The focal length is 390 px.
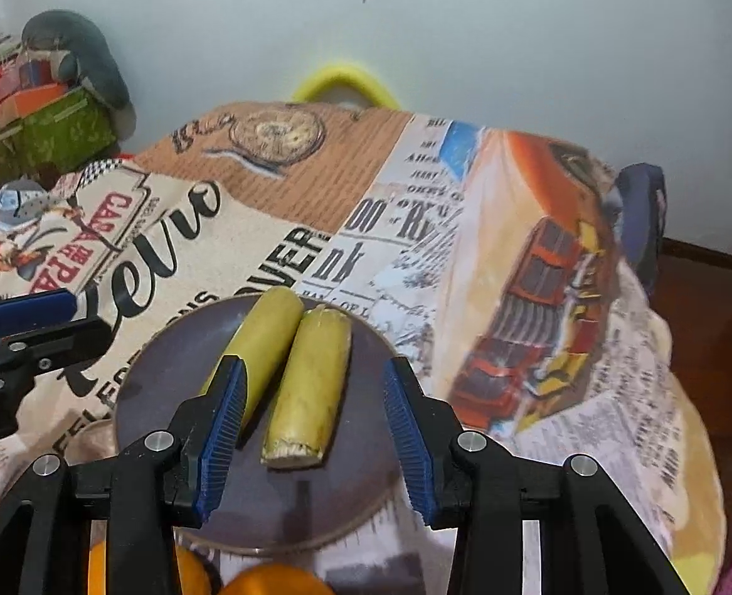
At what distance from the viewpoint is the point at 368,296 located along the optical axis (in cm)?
32.4

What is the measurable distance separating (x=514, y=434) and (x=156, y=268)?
332 millimetres

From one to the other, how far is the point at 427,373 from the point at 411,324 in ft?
0.143

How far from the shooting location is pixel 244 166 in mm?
431

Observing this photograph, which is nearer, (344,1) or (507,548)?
(507,548)

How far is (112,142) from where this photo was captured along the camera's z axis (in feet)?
4.288

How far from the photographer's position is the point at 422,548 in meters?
0.187

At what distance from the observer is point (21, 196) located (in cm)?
48.0

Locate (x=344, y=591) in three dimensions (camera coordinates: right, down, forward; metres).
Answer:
(-0.005, 0.160, 0.167)

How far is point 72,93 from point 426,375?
1.575 meters

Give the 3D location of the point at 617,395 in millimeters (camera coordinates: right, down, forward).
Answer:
(197, 77, 248)

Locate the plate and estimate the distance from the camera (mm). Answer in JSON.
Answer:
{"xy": [361, 499], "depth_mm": 194}

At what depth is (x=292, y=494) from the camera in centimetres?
20.2

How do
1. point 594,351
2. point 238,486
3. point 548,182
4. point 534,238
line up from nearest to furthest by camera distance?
point 238,486, point 594,351, point 534,238, point 548,182

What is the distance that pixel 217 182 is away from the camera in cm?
39.6

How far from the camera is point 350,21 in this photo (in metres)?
0.974

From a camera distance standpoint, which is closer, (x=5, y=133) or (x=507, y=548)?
(x=507, y=548)

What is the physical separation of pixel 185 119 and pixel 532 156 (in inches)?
51.83
